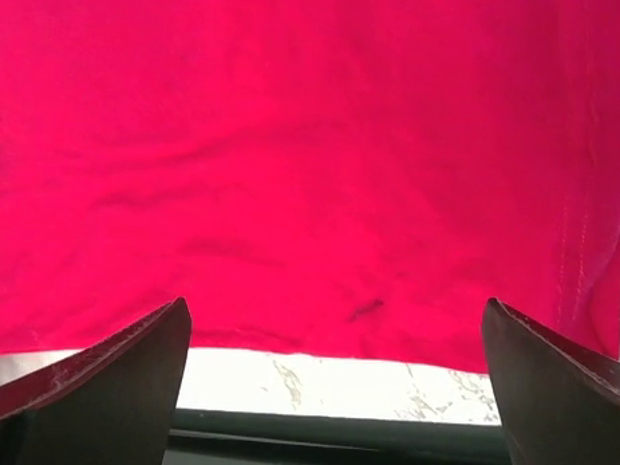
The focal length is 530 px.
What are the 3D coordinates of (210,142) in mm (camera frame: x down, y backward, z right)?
(-45, -270, -50)

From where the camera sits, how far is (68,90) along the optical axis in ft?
1.003

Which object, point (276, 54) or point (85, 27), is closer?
point (276, 54)

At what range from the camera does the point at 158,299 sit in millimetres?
326

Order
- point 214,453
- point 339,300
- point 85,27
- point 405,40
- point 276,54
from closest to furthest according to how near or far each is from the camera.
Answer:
1. point 405,40
2. point 276,54
3. point 339,300
4. point 85,27
5. point 214,453

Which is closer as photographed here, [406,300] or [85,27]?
[406,300]

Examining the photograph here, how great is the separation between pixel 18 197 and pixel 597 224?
350 mm

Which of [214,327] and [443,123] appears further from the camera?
[214,327]

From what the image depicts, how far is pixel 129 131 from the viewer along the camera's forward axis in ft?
0.963

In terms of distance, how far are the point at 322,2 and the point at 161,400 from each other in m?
0.166

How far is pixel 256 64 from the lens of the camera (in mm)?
240

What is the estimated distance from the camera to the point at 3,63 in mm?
325

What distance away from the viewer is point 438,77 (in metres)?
0.206

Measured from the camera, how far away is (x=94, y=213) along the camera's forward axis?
0.331 meters

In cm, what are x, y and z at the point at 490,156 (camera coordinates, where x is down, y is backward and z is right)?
(-3.1, -20.7, 7.3)

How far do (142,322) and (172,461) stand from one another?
28.7cm

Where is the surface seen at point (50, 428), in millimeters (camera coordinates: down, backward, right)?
(30, -81, -39)

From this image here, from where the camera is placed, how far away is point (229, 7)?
238 mm

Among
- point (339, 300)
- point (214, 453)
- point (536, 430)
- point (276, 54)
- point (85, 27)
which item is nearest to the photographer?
point (536, 430)

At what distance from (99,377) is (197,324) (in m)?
0.224

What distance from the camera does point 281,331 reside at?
11.33 inches

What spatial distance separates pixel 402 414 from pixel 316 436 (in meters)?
0.063

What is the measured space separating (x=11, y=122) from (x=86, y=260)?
98mm
